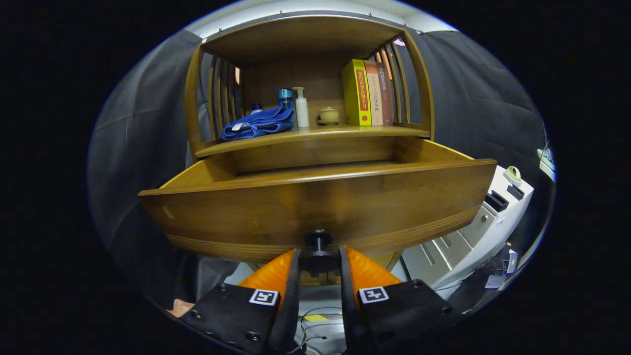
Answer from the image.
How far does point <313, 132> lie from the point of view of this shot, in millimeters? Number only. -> 312
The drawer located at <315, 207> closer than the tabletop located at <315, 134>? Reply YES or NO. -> YES
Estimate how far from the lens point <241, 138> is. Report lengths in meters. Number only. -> 0.383
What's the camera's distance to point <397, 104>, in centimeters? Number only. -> 40.3
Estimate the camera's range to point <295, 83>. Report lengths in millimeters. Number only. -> 546
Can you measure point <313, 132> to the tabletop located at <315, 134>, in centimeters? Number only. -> 2.3
